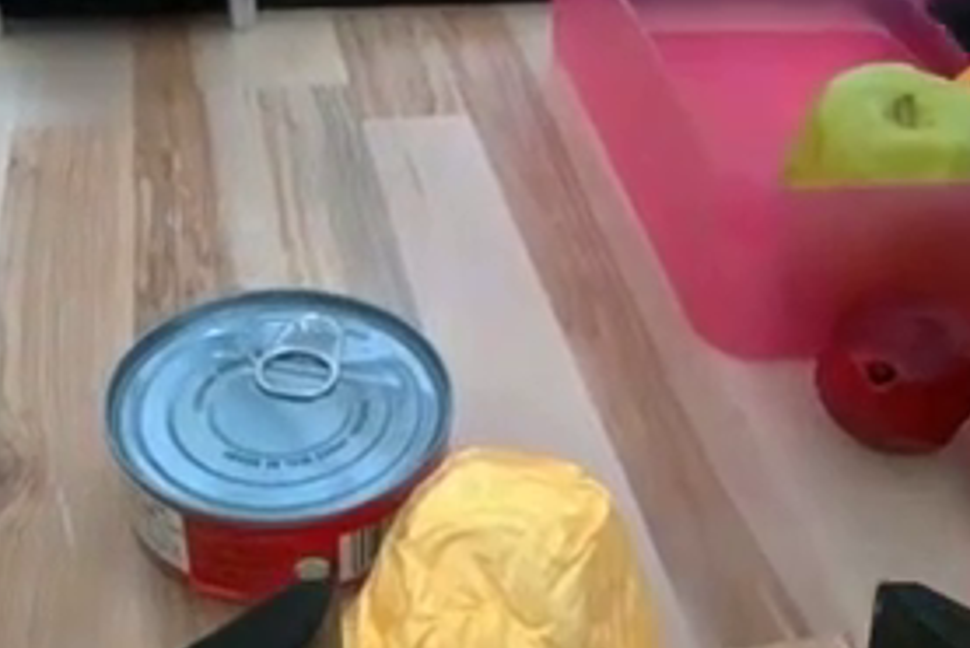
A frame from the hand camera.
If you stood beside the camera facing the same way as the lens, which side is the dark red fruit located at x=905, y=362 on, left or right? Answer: Right.
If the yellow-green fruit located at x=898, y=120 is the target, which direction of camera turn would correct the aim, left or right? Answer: Right.
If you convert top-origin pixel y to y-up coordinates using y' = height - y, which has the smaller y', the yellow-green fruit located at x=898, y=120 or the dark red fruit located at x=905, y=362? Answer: The dark red fruit.
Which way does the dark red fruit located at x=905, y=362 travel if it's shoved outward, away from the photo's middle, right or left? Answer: Right.
